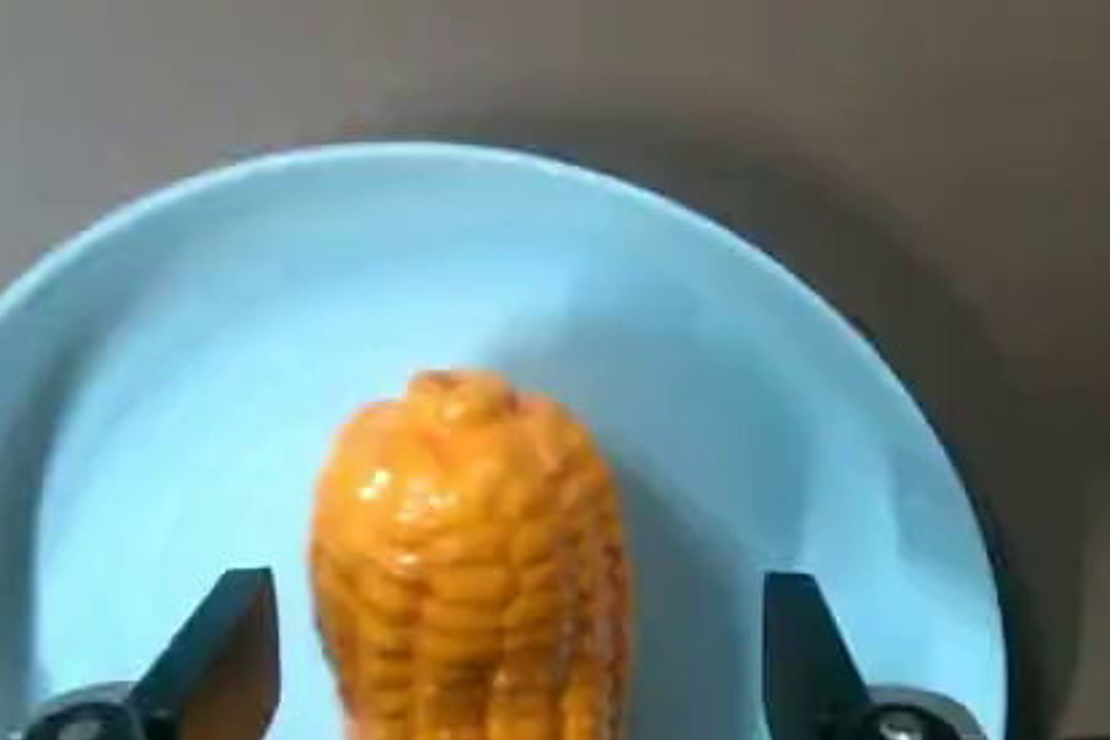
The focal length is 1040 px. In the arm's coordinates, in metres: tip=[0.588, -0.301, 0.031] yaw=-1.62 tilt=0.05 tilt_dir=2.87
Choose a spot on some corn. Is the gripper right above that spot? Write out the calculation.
Corn: pixel (470, 609)
Where the gripper would land: (525, 598)
Gap right in the picture ≈ -0.005 m
Gap up in the picture ≈ 0.010 m
Picture right, in the arm's axes = (cos(yaw), sin(yaw)) = (cos(-1.62), sin(-1.62)) = (-0.049, -0.999)
Picture up, in the arm's axes = (-sin(yaw), cos(yaw)) = (0.999, -0.049)
Move = gap right × picture right + gap up × picture up = -0.005 × (-0.049, -0.999) + 0.010 × (0.999, -0.049) = (0.010, 0.005) m
New position = tip + move = (0.588, -0.301) + (0.010, 0.005) = (0.598, -0.296) m
Distance to move = √(0.010² + 0.005²) = 0.011 m
Lined up (within 0.02 m)? 0.011 < 0.02, so yes
